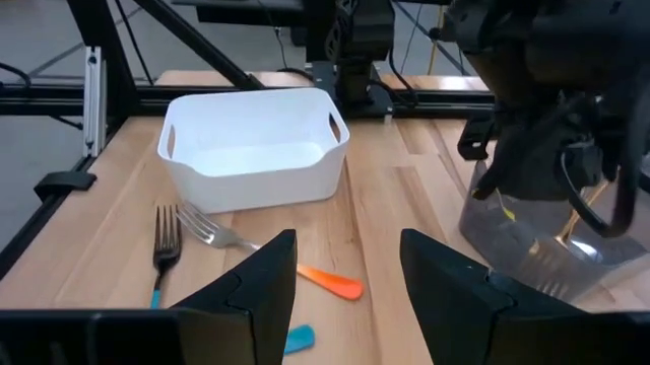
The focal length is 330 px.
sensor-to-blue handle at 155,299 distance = 28 centimetres
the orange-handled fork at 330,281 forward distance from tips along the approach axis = 16 centimetres
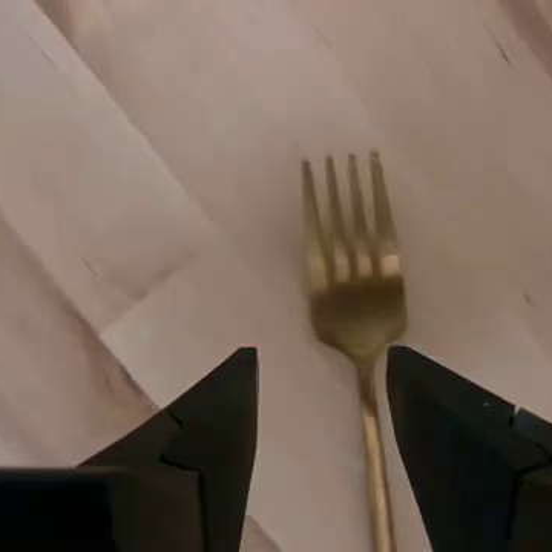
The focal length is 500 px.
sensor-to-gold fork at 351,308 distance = 13 centimetres
